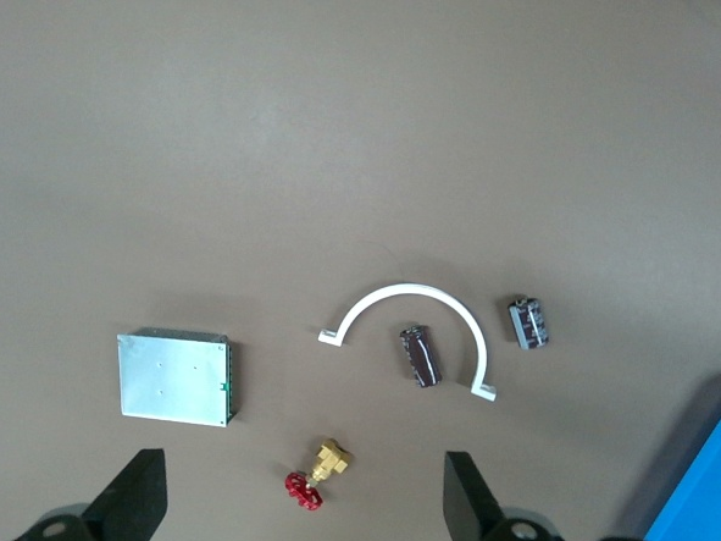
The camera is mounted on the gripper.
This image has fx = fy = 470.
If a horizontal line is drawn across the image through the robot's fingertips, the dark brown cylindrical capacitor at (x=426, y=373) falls above it.
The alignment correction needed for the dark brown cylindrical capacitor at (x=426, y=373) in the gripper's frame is 11cm to the right and 5cm down.
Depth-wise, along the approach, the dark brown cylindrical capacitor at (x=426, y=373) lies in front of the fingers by 34cm.
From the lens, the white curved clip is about 51cm away.
